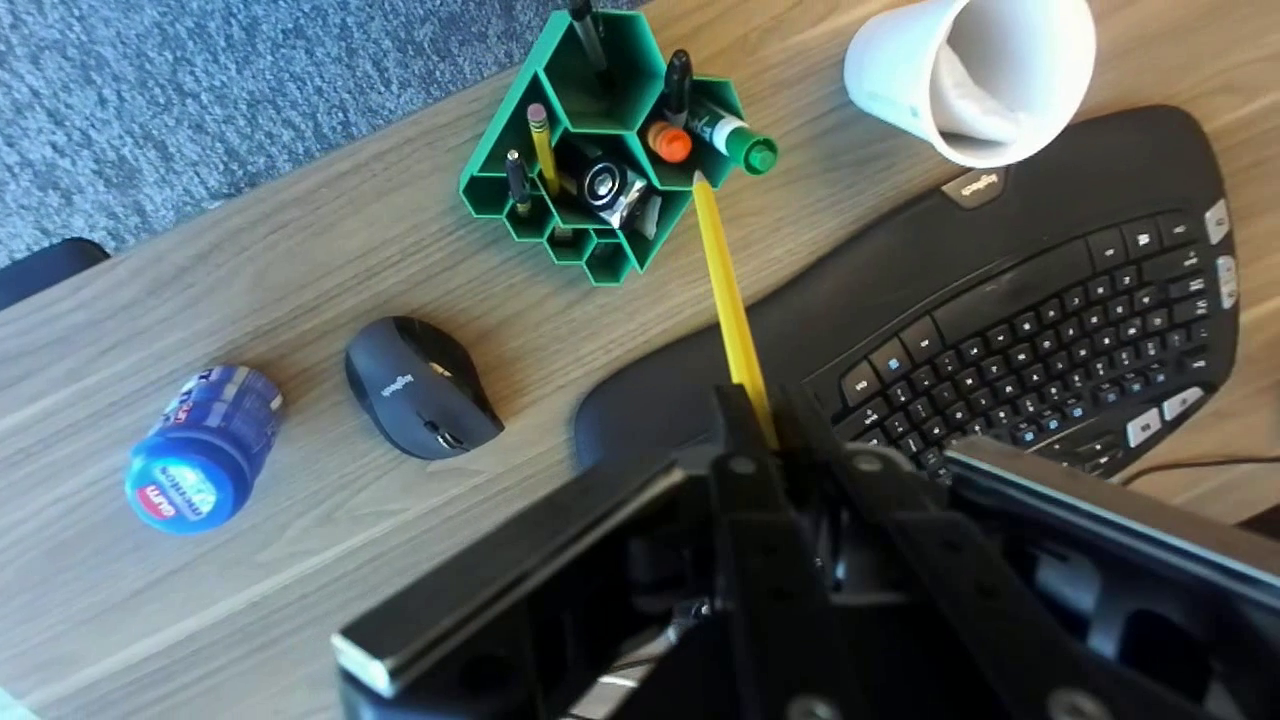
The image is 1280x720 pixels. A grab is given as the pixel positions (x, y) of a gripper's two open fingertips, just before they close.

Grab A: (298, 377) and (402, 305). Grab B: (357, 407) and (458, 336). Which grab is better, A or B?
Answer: B

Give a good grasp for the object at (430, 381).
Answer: [[368, 426], [480, 350]]

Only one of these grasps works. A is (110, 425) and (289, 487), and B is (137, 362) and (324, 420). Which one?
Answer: A

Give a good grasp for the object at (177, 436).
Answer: [[124, 422], [276, 488]]

